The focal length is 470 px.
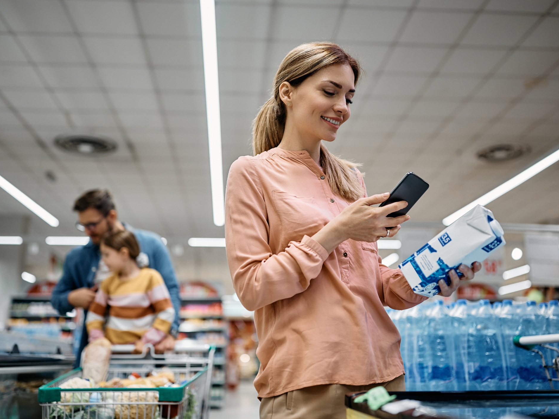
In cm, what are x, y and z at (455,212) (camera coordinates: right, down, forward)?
(411, 8, 1120)

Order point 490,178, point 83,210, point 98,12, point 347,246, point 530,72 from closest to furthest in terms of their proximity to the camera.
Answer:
point 347,246, point 83,210, point 98,12, point 530,72, point 490,178

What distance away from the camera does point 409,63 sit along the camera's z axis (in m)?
5.54

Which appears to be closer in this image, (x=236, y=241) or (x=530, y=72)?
(x=236, y=241)

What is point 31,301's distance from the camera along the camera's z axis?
10.8 m

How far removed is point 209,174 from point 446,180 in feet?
15.1

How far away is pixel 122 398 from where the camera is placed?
1.58 meters

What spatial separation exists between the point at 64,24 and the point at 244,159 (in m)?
4.48

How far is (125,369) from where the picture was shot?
7.19 feet

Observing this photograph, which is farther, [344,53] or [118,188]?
[118,188]

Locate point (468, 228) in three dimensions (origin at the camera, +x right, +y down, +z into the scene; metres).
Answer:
(0.45, 0.04, 1.14)

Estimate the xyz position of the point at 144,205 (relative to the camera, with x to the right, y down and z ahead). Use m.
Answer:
(-3.16, -0.09, 11.07)

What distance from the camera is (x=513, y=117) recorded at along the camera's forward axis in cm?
681

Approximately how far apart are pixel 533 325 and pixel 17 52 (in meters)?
5.63

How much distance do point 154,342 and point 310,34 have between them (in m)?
3.83

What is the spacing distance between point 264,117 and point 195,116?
5431mm

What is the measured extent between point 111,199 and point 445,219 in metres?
9.92

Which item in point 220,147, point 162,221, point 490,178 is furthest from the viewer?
point 162,221

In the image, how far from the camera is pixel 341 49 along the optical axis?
1403 mm

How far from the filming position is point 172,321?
252 cm

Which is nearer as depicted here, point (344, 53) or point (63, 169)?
point (344, 53)

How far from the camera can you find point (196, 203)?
10.9 m

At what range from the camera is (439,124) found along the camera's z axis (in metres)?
7.02
